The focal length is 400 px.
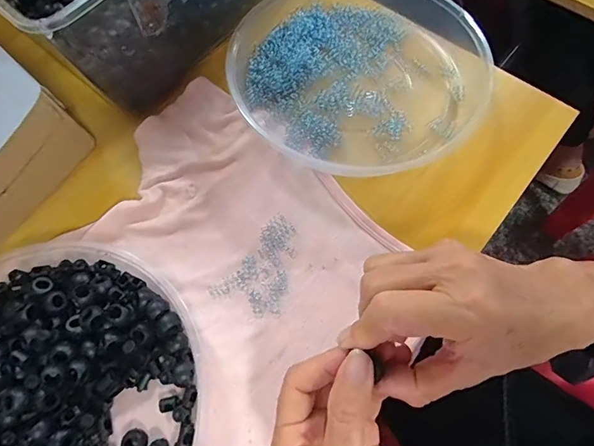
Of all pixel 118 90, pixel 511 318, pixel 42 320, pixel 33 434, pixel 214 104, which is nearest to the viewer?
pixel 511 318

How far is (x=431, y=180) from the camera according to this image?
34.9 centimetres

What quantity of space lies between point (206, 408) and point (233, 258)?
0.363ft

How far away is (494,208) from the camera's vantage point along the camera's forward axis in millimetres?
349

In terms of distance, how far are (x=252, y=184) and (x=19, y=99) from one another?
0.616 feet

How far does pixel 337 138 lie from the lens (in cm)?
36.2

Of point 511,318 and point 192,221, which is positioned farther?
point 192,221

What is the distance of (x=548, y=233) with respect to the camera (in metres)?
0.873

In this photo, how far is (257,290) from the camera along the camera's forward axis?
1.073 feet

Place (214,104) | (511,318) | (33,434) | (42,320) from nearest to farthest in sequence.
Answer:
(511,318) → (33,434) → (42,320) → (214,104)

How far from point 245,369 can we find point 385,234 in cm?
15.2

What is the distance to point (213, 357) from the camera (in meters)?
0.310

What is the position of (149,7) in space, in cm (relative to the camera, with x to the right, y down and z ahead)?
(-11.8, -17.2, 31.0)

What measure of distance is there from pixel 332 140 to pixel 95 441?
0.965 feet

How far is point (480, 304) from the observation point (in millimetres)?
196

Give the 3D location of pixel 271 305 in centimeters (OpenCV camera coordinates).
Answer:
(-2.0, 6.5, 32.3)

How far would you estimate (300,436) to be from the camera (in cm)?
23.6

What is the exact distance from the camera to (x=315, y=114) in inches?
14.63

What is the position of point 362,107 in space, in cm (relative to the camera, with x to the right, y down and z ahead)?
(6.2, -10.9, 37.3)

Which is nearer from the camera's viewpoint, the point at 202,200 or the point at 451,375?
the point at 451,375

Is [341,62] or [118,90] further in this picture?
[341,62]

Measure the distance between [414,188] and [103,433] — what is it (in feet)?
0.993
